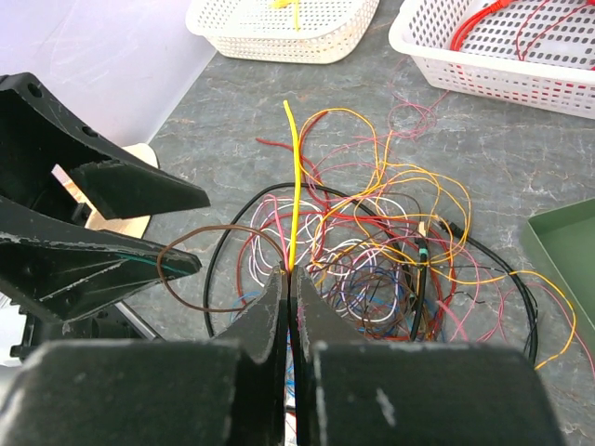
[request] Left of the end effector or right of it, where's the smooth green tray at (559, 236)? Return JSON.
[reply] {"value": "right"}
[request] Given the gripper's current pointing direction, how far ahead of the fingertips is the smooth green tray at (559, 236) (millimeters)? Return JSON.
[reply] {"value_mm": 159}
